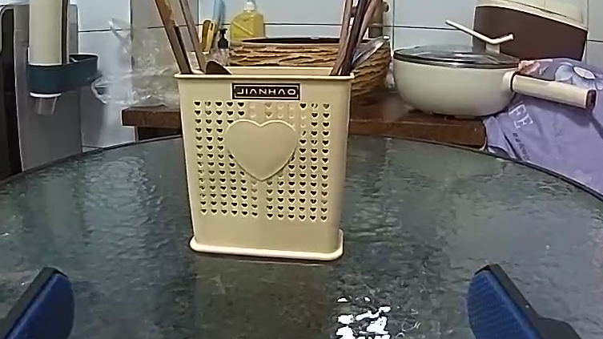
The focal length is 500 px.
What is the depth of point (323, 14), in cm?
141.5
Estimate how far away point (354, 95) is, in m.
1.070
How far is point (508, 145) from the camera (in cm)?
89.0
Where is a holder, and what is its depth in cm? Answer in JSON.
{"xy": [267, 171], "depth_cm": 40.2}
